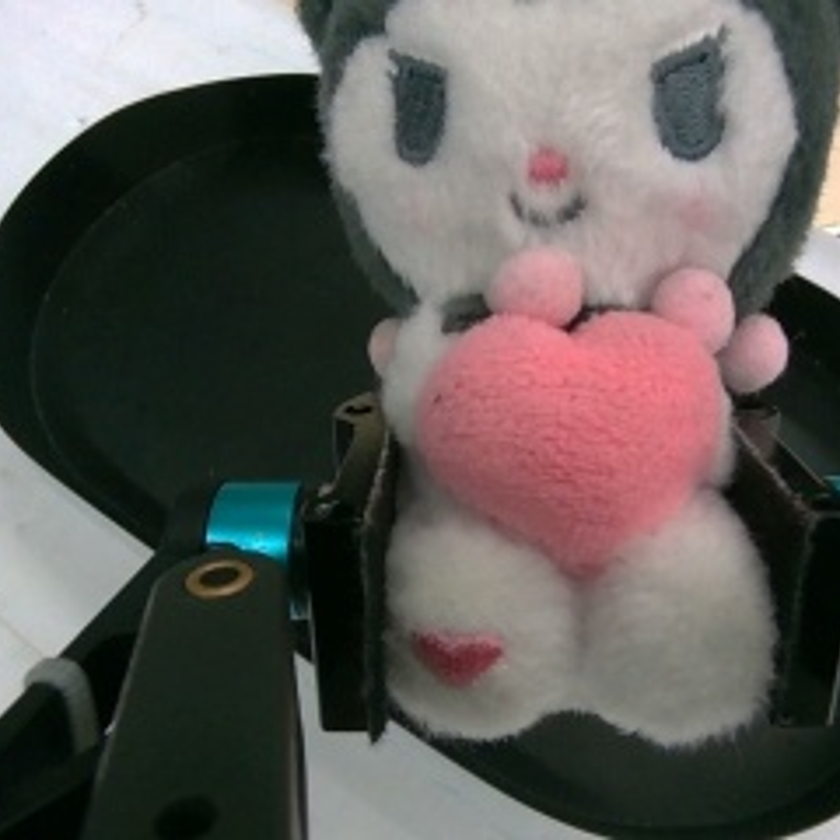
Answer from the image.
Which horizontal direction in the frame leads the black tray at 176,309 to the pink heart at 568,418?

right

in this photo, which way does the plush toy have to slide to end up at the black tray at 176,309: right or left?

left

To reach the plush toy in this image, which way should the pink heart go vertically?

up

To reach the plush toy, which is stationary, would the black tray at 176,309 move closer to the camera or farther from the camera?

closer

The black tray at 176,309 is staying where it is; to get the pink heart there, must it go farther from the camera or closer to it?

farther

Is the width of the pink heart greater than 0.07 metres? True or false?

false

